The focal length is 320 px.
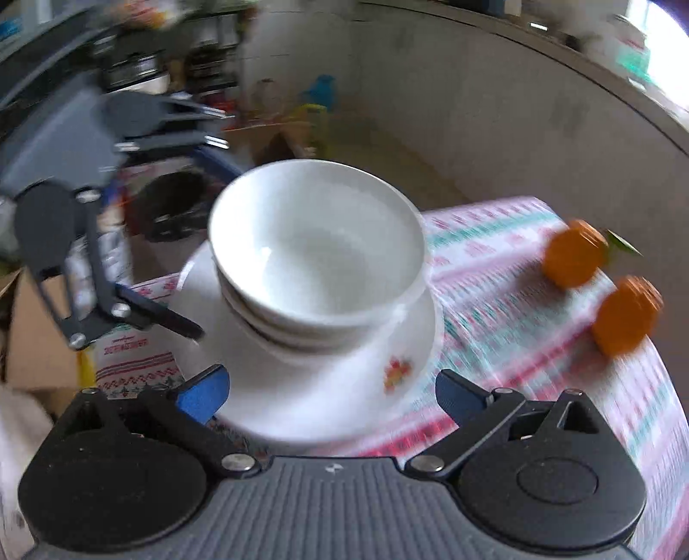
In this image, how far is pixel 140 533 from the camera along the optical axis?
3.1 cm

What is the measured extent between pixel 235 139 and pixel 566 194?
1042 mm

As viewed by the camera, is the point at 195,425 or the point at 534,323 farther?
the point at 534,323

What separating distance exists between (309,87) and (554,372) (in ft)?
5.569

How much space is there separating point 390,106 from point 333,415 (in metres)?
1.566

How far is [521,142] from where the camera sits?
83.7 cm

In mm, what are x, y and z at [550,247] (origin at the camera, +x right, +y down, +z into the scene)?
(237, -53, 290)

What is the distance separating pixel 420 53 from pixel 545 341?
1.324 m

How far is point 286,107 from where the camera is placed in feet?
3.762

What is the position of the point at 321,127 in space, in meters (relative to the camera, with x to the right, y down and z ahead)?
(-0.045, -0.638, 1.096)

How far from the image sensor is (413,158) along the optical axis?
135.2cm

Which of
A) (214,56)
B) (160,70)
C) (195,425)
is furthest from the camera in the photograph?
(214,56)

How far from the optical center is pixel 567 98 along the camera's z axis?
1.997 feet

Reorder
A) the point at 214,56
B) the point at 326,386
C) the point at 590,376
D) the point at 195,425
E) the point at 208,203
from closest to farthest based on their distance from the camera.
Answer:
the point at 195,425
the point at 326,386
the point at 590,376
the point at 208,203
the point at 214,56

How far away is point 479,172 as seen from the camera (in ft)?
3.478

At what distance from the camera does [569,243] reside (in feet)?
0.878

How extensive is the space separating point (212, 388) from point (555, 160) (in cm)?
107.1

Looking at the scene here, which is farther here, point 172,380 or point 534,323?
point 534,323

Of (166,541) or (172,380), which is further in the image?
(172,380)

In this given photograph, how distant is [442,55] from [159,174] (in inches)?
44.97

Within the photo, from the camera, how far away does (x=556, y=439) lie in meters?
0.053

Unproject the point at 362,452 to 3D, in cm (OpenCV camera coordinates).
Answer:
(1.9, 10.3, 19.2)

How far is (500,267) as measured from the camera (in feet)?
1.012
